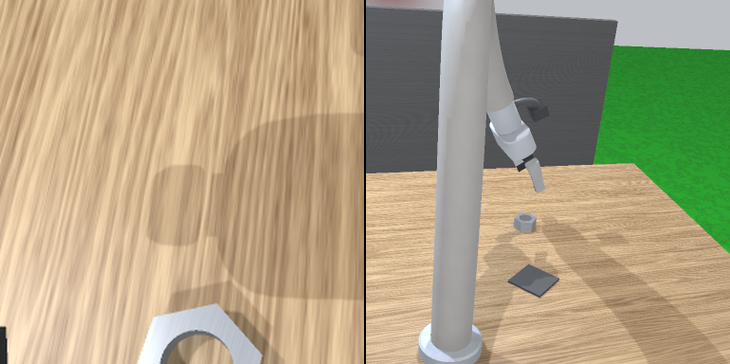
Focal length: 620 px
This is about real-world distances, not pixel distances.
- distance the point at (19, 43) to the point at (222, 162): 0.110 m
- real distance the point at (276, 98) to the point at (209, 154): 0.037 m
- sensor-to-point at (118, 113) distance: 0.264 m
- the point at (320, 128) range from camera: 0.254 m
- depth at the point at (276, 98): 0.259 m
